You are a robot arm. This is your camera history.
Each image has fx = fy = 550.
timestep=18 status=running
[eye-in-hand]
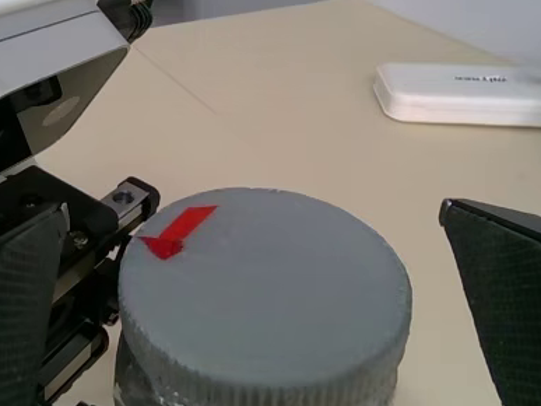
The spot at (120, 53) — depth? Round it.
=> 11 centimetres
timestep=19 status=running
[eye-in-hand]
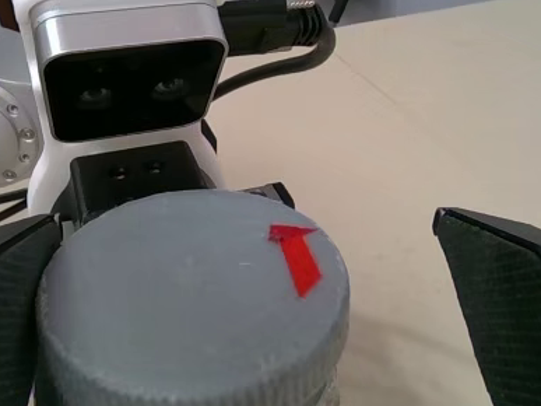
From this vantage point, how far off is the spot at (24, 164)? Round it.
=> 21 centimetres
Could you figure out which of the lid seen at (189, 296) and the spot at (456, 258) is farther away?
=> the spot at (456, 258)
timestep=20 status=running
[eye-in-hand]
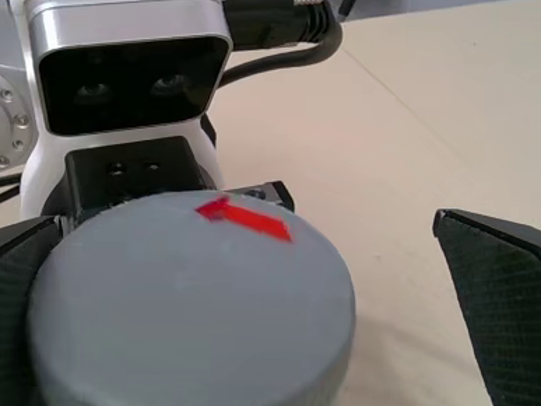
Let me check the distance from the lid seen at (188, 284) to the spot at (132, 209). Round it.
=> 2 centimetres
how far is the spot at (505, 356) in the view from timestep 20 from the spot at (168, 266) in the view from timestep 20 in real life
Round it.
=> 5 centimetres
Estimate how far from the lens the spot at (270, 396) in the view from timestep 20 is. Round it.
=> 7 centimetres
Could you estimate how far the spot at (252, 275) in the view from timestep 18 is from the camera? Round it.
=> 10 centimetres
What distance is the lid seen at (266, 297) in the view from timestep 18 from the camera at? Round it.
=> 10 centimetres
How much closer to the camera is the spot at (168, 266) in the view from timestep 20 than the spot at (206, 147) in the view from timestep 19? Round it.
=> 9 centimetres
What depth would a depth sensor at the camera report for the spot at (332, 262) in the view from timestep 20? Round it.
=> 9 centimetres
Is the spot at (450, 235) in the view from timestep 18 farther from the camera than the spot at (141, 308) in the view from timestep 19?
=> yep
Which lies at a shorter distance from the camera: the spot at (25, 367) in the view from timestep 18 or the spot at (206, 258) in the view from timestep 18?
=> the spot at (25, 367) in the view from timestep 18
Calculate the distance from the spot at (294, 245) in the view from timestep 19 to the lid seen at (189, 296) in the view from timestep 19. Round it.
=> 2 centimetres
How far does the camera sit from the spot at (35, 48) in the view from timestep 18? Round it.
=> 10 centimetres
